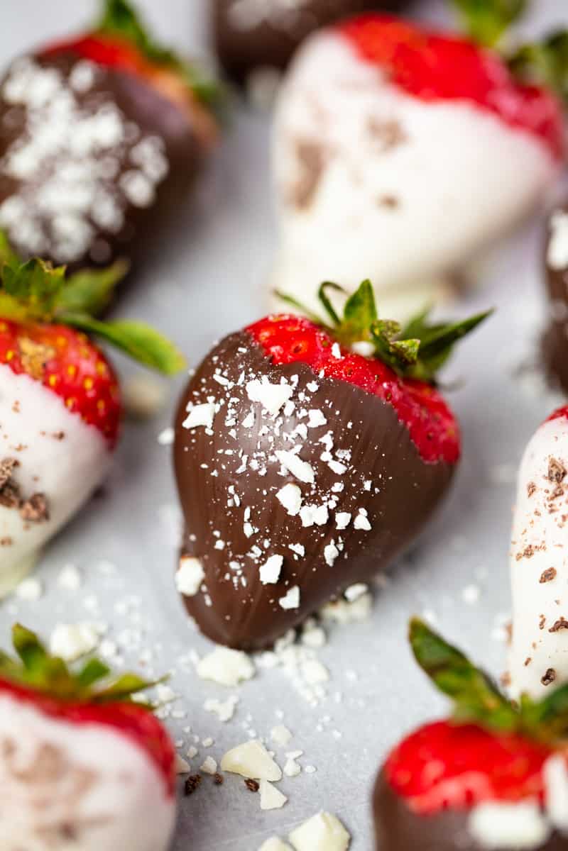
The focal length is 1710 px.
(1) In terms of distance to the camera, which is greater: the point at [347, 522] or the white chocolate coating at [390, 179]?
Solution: white chocolate coating at [390, 179]
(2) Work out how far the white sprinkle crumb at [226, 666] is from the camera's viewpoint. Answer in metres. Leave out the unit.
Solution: 0.210
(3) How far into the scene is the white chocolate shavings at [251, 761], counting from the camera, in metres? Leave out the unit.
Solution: 0.202
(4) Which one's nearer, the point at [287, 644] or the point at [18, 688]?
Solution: point at [18, 688]
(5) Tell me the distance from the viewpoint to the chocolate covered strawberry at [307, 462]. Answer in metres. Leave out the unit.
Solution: 0.200
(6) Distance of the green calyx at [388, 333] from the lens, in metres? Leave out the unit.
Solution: 0.201
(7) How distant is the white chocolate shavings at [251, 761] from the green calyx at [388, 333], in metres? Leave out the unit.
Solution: 0.053
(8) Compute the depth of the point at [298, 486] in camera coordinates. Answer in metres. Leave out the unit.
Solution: 0.201
